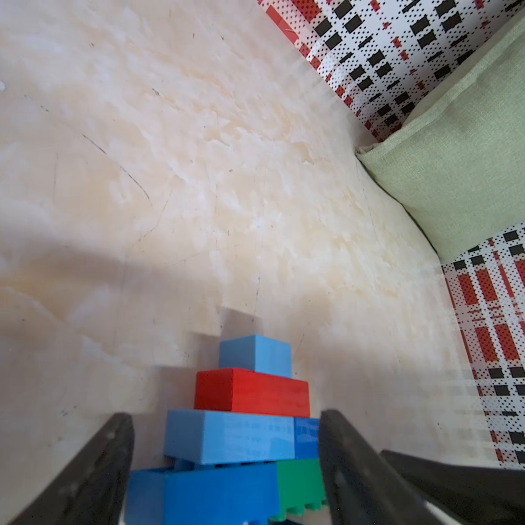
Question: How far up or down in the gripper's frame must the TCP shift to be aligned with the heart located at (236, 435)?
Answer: 4.3 centimetres down.

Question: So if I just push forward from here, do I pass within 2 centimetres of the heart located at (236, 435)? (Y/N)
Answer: N.

